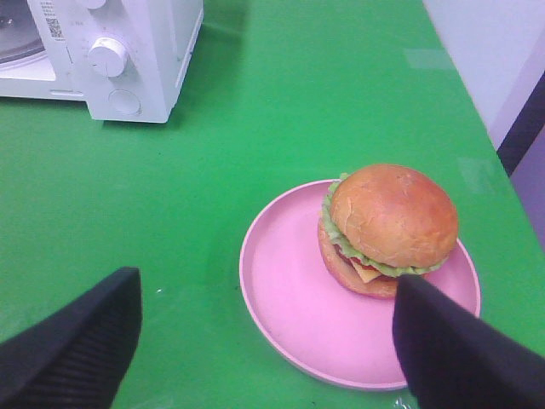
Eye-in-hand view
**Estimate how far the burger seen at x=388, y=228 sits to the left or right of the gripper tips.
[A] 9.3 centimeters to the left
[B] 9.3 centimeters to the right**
B

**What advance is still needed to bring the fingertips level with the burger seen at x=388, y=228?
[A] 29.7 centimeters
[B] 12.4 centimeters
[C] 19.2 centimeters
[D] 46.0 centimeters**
C

